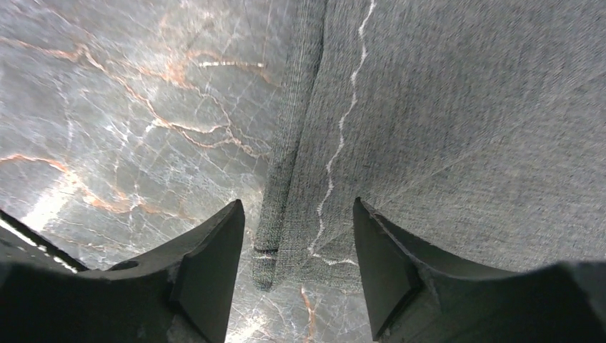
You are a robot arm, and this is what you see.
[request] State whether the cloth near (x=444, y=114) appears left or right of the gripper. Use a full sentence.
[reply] Horizontally, the cloth is offset from the gripper to the right.
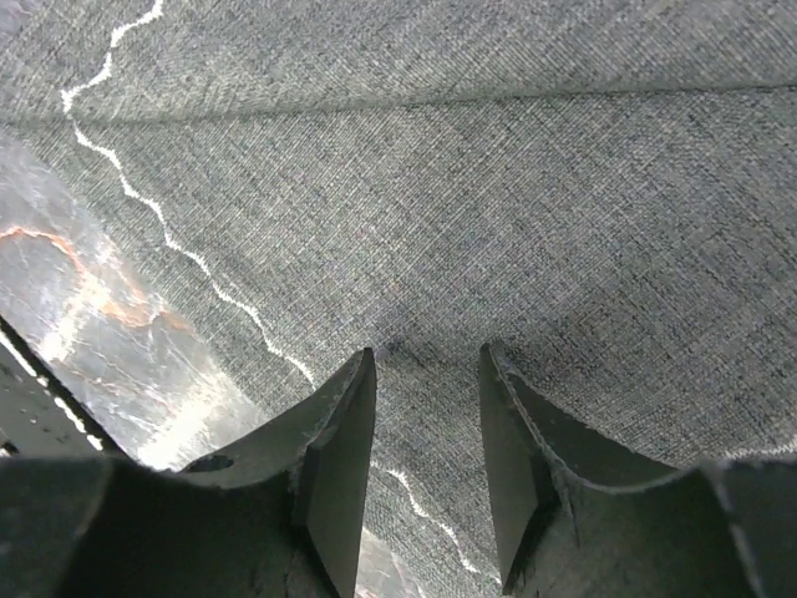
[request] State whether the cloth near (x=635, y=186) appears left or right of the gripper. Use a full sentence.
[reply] Horizontally, the cloth is offset from the gripper to the right.
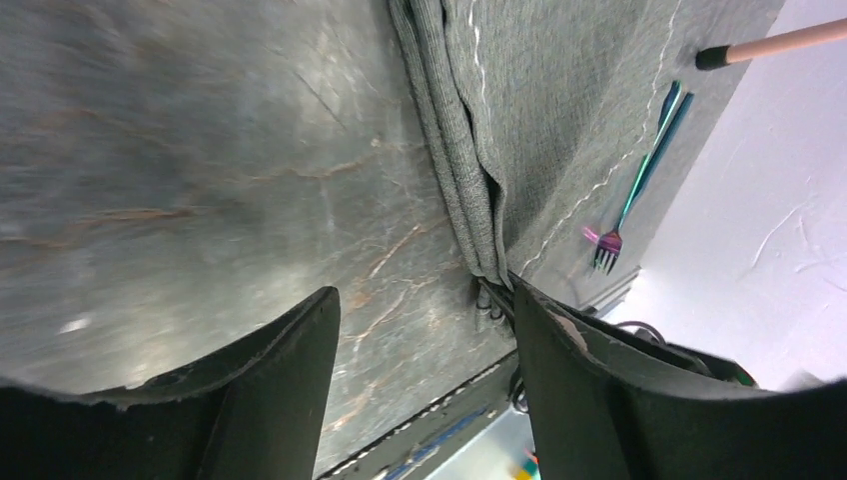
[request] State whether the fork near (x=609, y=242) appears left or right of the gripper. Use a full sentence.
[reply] Horizontally, the fork is offset from the gripper to the right.
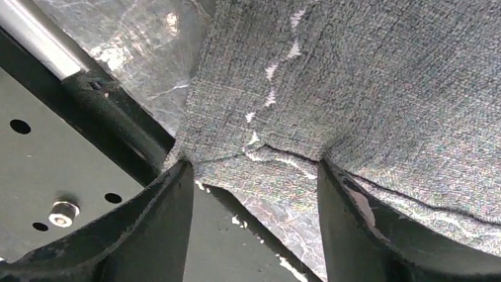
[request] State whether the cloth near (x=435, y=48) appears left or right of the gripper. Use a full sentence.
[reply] Horizontally, the cloth is offset from the gripper to the right.
